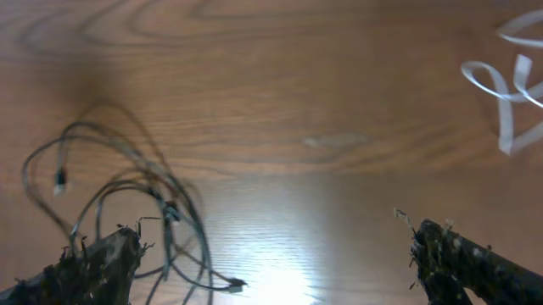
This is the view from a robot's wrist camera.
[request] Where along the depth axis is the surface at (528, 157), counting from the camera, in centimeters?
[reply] About 33.2 cm from the camera.
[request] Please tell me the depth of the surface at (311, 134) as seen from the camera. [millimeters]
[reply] 379 mm from the camera.
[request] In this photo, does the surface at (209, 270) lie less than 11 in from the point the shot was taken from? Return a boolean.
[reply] false
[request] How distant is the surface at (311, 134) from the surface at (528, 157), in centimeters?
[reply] About 26.3 cm, straight-line.
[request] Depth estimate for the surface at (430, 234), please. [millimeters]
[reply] It's 83 mm away.
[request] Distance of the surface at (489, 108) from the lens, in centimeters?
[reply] Roughly 33.8 cm.
